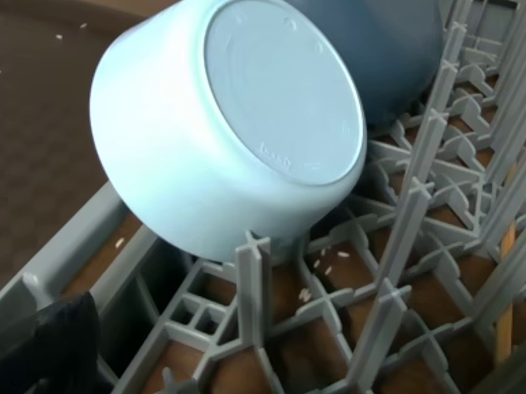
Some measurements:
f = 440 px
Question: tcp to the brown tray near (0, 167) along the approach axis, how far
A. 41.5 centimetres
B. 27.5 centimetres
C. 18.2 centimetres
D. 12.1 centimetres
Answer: C.

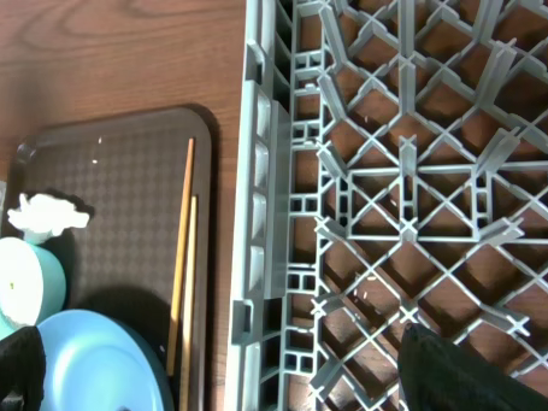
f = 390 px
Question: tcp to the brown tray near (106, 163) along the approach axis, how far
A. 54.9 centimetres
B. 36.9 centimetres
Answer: B.

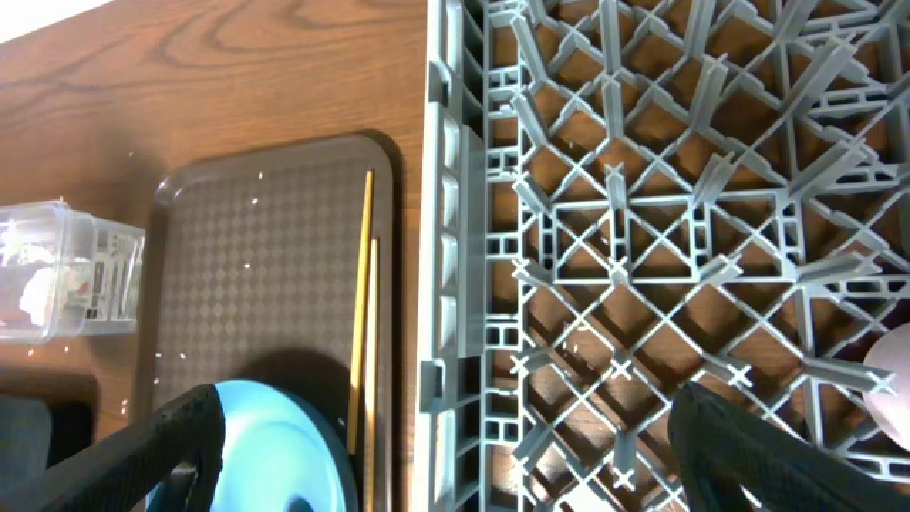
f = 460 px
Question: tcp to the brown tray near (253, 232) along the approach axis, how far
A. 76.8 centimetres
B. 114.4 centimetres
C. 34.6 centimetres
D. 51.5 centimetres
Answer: C.

